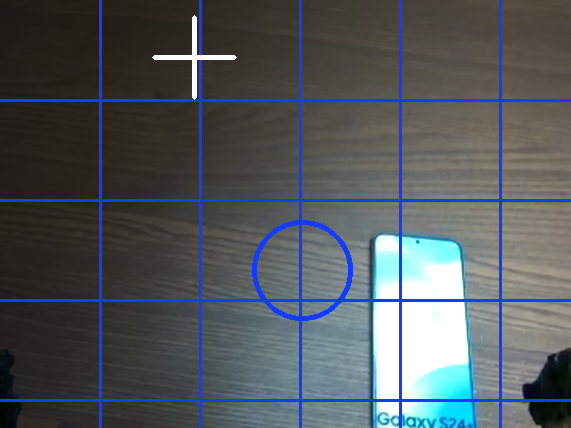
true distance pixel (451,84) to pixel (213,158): 24.9 cm
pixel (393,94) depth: 49.8 cm
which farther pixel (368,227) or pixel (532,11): pixel (532,11)
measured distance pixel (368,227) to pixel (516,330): 14.3 cm
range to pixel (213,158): 44.7 cm
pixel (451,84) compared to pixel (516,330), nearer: pixel (516,330)
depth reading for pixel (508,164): 48.2 cm
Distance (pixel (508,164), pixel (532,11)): 20.3 cm
